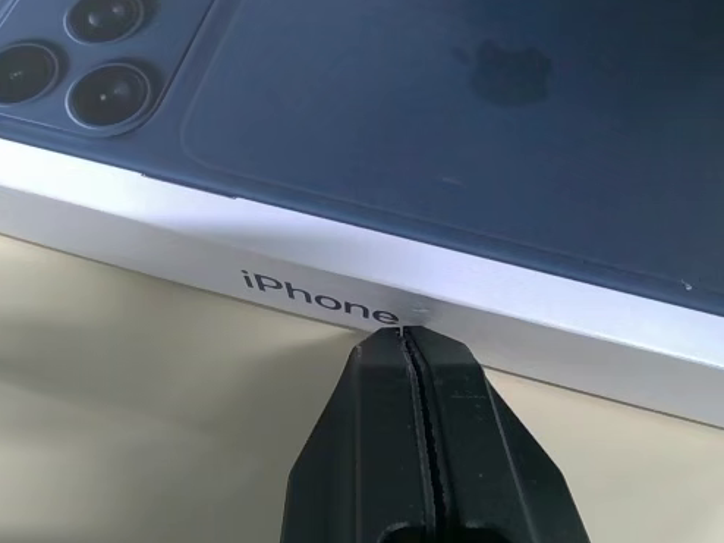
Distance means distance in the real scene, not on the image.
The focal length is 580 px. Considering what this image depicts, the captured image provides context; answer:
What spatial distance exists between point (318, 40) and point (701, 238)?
0.073 metres

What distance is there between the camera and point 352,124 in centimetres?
9.8

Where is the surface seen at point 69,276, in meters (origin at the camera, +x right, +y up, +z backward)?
(-0.058, -0.001, -0.111)

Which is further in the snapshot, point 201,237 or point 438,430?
point 201,237

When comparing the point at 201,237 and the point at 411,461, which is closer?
the point at 411,461

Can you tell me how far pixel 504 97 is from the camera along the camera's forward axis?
0.101 meters

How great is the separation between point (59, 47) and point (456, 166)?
0.076 metres

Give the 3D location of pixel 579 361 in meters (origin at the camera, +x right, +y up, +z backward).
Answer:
(0.034, -0.014, -0.090)

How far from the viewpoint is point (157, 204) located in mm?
92

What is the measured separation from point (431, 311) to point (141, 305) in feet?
0.186

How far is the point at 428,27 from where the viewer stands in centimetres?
10.6

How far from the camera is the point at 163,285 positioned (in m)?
0.109

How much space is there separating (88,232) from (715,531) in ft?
0.394

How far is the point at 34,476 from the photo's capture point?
97 millimetres

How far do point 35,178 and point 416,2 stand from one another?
0.074 m

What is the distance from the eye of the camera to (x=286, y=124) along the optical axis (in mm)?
98

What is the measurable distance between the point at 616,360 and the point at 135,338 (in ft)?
0.275

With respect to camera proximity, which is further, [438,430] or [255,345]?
[255,345]

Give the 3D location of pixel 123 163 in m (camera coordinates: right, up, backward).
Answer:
(-0.040, 0.018, -0.095)

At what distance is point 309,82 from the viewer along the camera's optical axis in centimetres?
10.1

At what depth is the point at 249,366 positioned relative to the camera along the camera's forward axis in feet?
0.340
